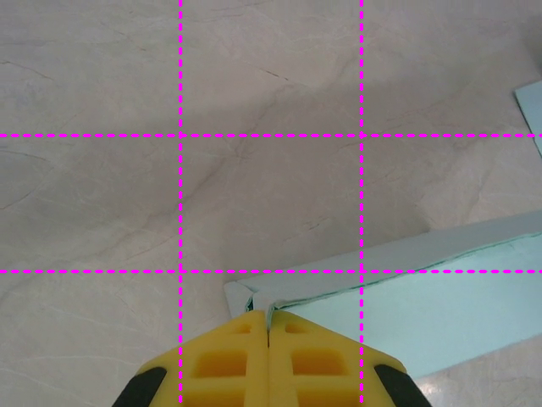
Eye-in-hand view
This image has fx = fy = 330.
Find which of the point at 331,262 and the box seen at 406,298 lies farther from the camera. It would be the point at 331,262.
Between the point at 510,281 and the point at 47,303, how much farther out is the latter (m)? About 0.061 meters.
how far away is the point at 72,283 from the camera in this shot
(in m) The point at 72,283 sits about 0.196 meters away.
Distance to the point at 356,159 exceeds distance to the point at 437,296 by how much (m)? Just about 0.119 meters.
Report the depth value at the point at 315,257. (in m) It's about 0.226 meters away.
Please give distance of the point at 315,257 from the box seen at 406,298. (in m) Roughly 0.106 meters in a straight line.
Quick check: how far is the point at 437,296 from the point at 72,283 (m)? ~0.194 meters
